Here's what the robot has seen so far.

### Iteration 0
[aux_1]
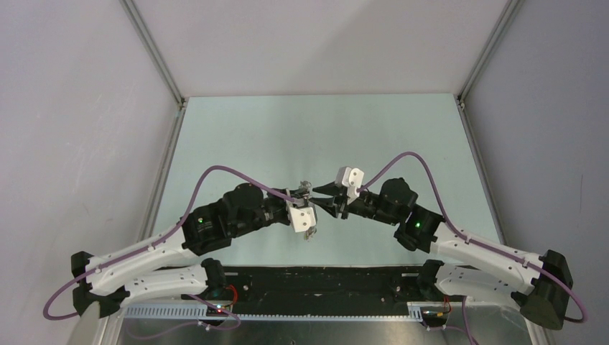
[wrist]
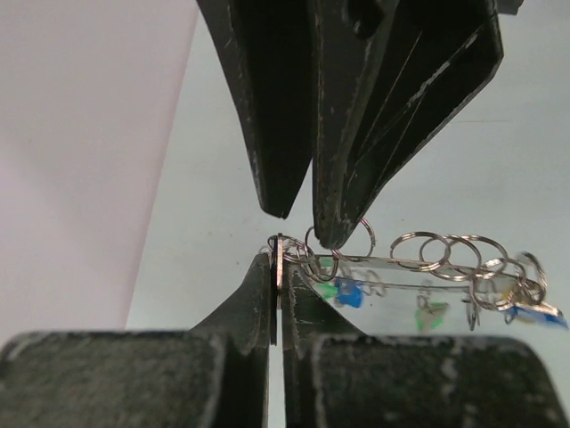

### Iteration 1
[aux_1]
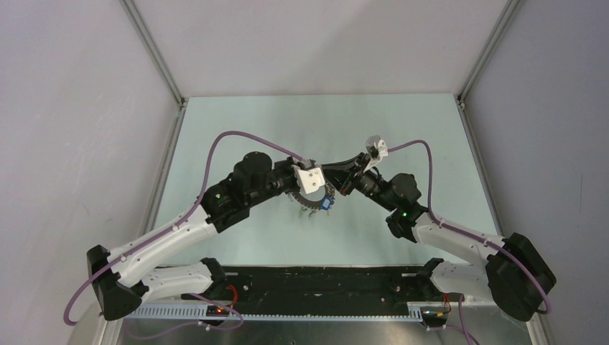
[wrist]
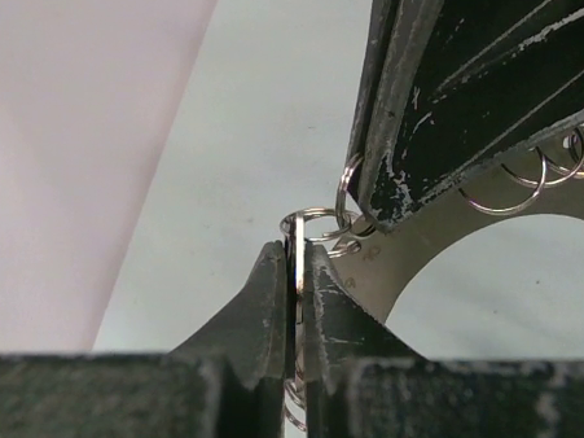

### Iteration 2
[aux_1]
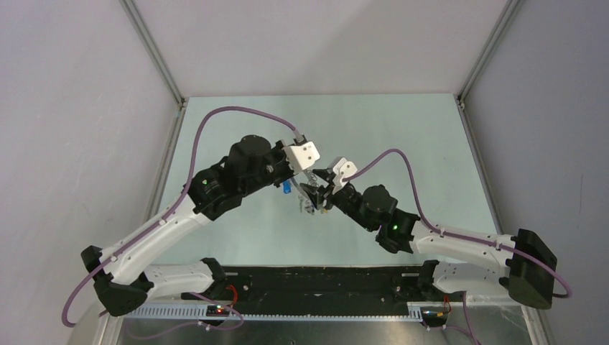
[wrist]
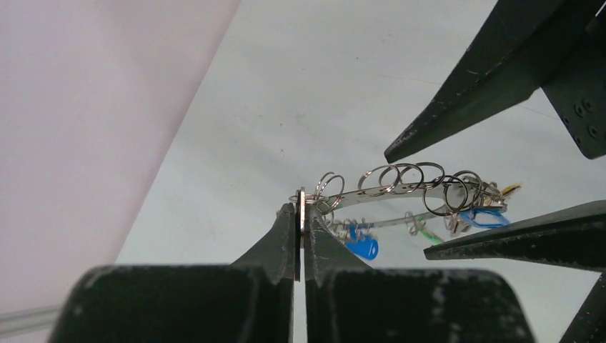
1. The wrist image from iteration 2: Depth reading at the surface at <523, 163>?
around 0.361 meters
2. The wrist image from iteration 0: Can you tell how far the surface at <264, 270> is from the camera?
around 0.123 meters
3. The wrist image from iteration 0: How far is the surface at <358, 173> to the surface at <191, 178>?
around 0.600 meters
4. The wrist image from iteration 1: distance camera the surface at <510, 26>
around 0.119 meters
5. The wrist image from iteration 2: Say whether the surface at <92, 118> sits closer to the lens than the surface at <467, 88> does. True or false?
false
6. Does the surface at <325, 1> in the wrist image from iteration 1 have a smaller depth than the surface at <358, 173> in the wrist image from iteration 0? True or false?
false
